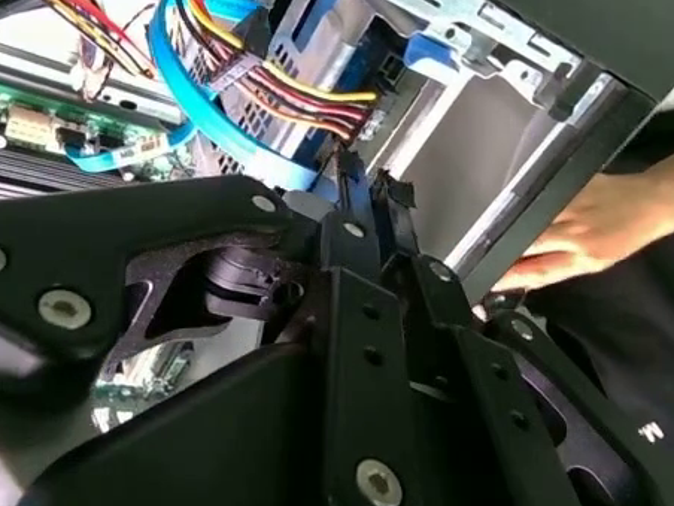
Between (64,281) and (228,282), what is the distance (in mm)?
40

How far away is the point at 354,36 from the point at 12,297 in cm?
14.3

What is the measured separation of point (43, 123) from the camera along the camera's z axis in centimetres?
28.9

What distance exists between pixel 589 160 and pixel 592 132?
1.2 centimetres

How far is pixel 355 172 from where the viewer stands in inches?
6.00

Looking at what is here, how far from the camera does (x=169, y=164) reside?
0.339 meters

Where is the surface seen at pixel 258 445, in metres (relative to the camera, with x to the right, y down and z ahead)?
(-0.009, 0.023, 0.071)

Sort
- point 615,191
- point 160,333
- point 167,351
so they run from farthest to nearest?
point 615,191 → point 167,351 → point 160,333

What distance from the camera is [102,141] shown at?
1.032ft

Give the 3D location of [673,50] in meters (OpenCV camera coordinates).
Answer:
(0.110, -0.066, 0.191)

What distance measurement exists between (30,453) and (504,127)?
0.222 metres

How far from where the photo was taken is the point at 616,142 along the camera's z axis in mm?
213

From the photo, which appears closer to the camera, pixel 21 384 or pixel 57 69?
pixel 21 384

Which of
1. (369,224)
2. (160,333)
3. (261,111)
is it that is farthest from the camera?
(261,111)

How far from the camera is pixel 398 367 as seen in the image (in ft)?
0.275

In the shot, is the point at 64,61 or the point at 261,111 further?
the point at 64,61

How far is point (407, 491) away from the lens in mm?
66

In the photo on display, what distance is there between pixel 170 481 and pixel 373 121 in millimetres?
140

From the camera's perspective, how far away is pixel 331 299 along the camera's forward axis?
9.1 cm

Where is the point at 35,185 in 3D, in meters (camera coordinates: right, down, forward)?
(-0.164, -0.037, 0.315)

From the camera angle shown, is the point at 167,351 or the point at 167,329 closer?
the point at 167,329

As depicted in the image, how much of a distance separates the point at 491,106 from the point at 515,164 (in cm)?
4.3

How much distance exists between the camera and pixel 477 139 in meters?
0.260
